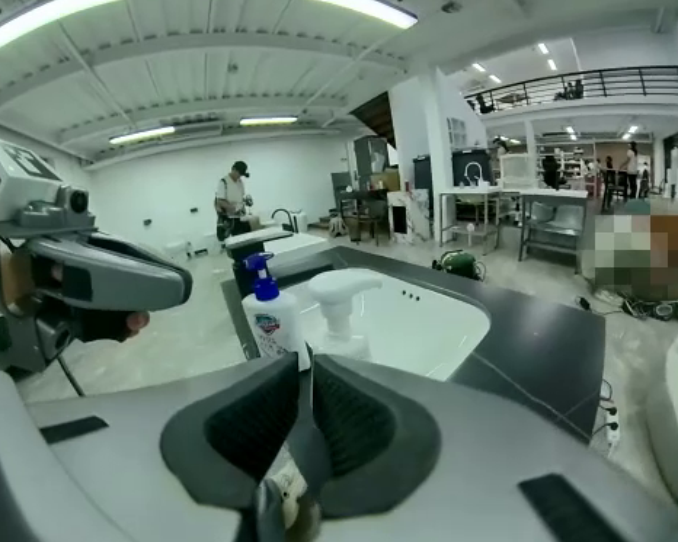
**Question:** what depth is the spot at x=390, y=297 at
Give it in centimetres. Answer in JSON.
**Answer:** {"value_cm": 60.1}

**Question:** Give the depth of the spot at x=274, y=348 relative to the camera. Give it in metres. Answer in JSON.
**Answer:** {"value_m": 0.287}

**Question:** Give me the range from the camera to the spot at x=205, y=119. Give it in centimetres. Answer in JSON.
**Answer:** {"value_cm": 335.0}

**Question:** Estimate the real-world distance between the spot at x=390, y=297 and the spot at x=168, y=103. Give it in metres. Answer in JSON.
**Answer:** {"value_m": 4.576}

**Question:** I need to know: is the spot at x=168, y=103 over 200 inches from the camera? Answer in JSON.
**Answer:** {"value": false}

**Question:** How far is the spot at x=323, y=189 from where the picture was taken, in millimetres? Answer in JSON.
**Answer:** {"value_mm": 5321}

